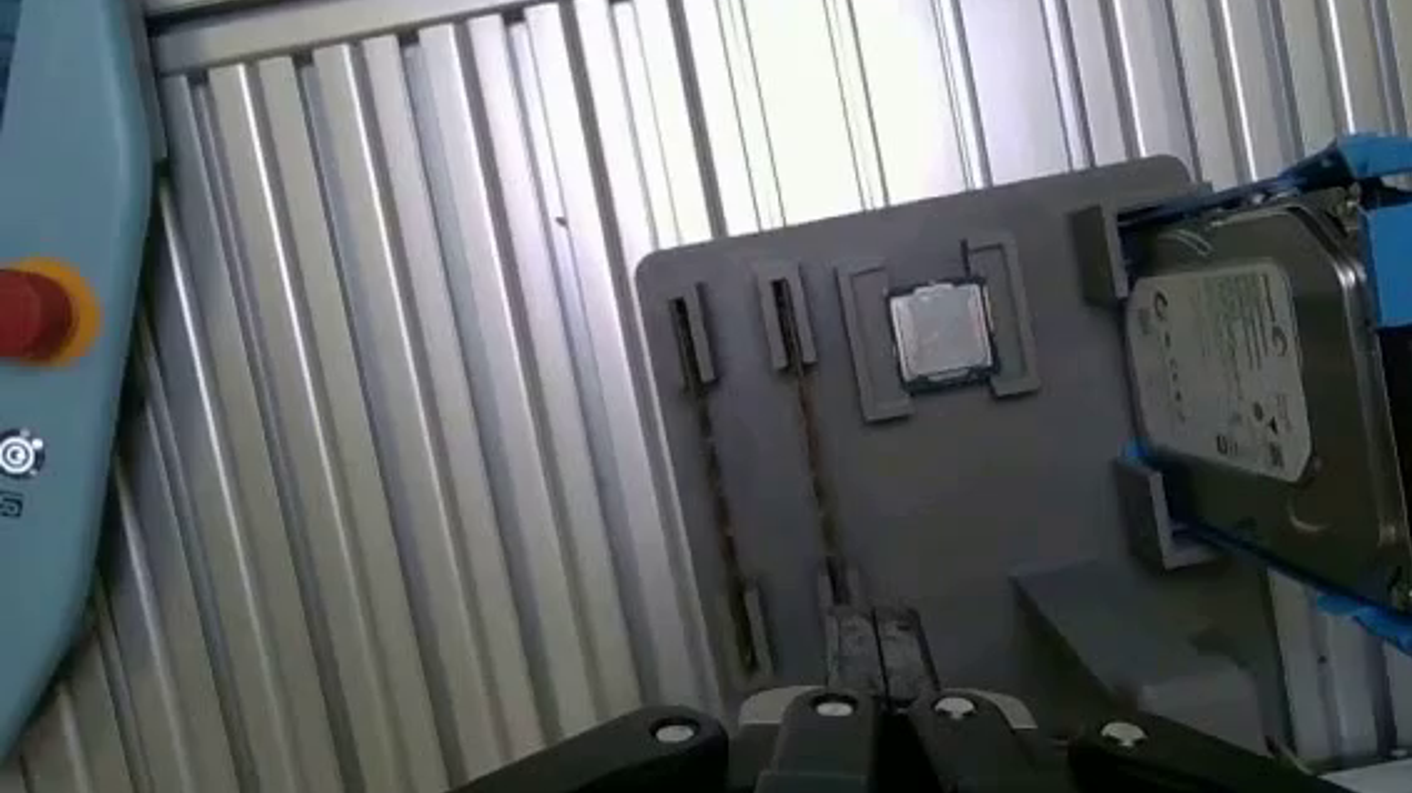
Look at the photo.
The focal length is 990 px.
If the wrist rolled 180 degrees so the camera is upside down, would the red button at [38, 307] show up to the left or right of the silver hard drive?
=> right
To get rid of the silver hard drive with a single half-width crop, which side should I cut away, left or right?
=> right
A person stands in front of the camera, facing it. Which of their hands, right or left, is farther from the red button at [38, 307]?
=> left
